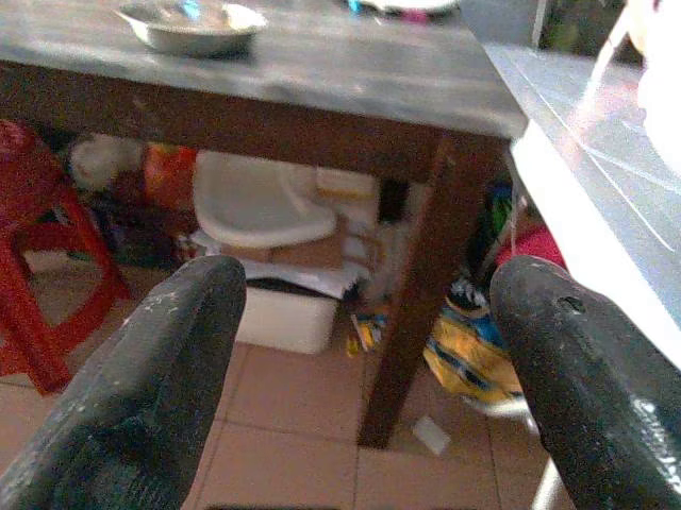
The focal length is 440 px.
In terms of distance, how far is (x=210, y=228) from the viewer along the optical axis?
2.968 ft

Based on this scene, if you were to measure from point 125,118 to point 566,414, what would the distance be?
18.76 inches

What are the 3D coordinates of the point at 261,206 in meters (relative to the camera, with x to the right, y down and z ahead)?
(-0.175, -0.103, 0.959)

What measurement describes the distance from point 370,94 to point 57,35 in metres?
0.326

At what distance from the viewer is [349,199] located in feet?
3.363

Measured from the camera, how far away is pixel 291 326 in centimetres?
98.4

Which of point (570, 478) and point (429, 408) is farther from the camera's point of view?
point (429, 408)

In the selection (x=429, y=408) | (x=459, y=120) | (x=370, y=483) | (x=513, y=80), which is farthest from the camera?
(x=429, y=408)

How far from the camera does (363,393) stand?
0.985 m

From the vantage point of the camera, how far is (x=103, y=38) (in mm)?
448

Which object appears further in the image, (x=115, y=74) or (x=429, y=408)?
(x=429, y=408)

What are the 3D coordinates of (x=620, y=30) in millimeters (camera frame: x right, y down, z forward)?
(413, -328, 632)

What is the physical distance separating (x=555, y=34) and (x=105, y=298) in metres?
1.109

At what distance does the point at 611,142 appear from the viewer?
37.4cm

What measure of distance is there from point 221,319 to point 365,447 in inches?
35.22

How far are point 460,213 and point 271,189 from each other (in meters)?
0.617

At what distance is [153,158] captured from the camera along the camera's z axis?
1.028 metres

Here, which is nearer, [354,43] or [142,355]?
[142,355]

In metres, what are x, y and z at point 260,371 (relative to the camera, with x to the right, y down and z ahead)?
(-0.185, 0.273, 1.003)

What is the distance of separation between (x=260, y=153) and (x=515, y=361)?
418mm

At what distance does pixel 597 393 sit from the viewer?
6.4cm

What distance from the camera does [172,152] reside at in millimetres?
1017

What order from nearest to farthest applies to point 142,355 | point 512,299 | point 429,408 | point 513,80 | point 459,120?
point 142,355 < point 512,299 < point 459,120 < point 513,80 < point 429,408
